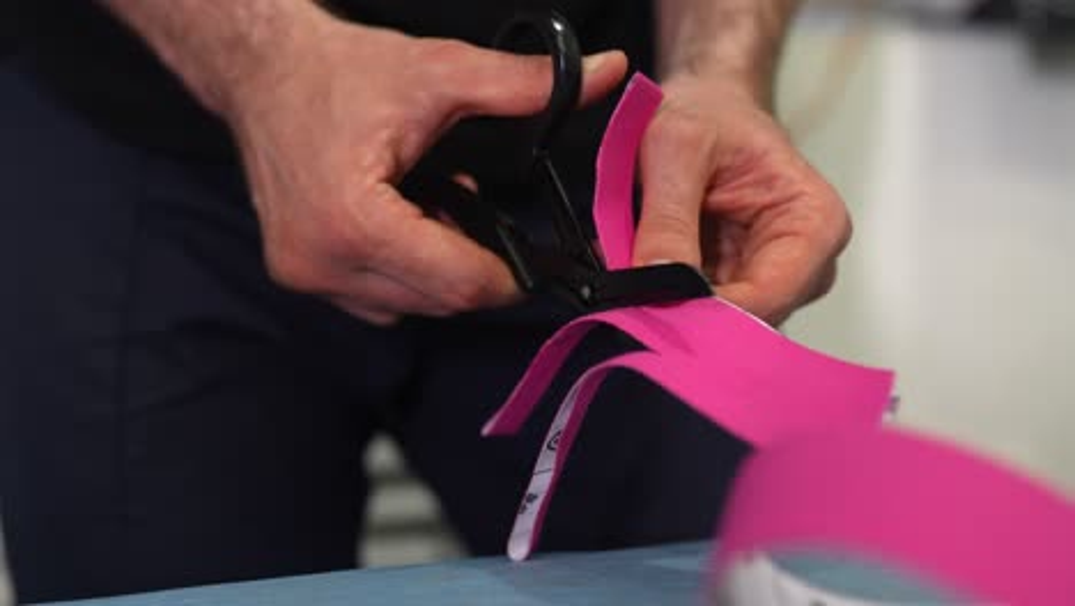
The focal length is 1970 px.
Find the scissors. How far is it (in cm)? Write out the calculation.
Position in the image: (570, 237)
Endpoints: (495, 40), (600, 308)
Span in pixels = sqrt((600 - 495)**2 + (308 - 40)**2) = 288 px
Physical span ~ 10.0 cm
Distance = focal length * physical span / span in pixels = 1970 * 10.0 / 288 = 68.4 cm
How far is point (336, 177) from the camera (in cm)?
69.0
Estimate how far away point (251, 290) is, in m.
0.82
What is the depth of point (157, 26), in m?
0.77
